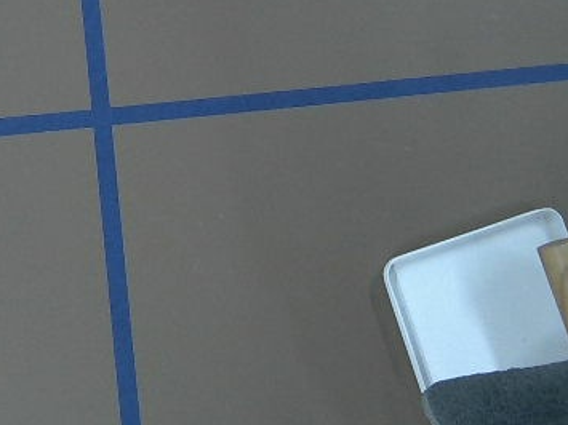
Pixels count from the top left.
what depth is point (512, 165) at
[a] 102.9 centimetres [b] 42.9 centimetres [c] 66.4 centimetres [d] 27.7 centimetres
[b] 42.9 centimetres
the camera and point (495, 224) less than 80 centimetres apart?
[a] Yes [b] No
[a] Yes
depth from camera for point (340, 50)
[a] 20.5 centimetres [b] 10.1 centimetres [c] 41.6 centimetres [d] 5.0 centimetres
[c] 41.6 centimetres
